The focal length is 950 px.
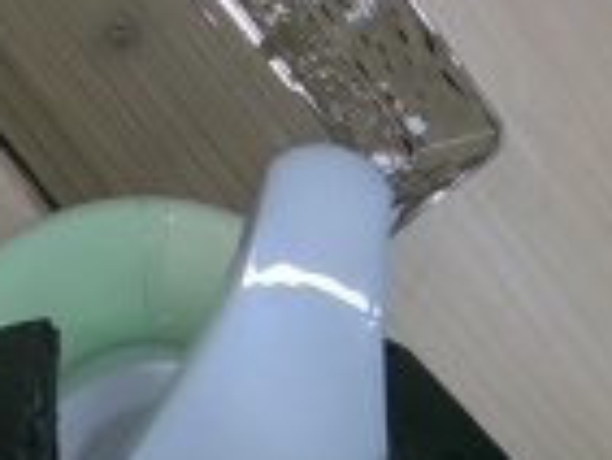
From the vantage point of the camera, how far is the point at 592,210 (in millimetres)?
476

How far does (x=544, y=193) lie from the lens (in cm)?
47.1

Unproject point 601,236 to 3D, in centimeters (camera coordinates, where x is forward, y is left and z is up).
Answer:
(47.7, -13.2, -0.5)

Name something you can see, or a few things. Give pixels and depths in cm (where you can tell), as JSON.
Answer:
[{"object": "green bowl", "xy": [115, 271]}, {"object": "tray", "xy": [310, 2], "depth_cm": 43.7}]

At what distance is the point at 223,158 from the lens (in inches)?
16.93

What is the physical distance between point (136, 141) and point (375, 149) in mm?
108

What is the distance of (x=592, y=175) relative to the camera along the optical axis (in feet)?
1.565

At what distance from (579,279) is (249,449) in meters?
0.412

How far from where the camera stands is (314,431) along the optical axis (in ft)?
0.275

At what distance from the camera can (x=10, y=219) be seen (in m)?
0.404

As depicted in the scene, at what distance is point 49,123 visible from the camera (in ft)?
1.343

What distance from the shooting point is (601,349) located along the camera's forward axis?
47.5cm

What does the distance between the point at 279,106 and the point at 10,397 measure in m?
0.357

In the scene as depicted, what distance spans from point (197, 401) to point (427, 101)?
13.73 inches

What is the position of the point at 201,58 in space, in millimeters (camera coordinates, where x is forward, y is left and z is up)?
(429, 48, 75)
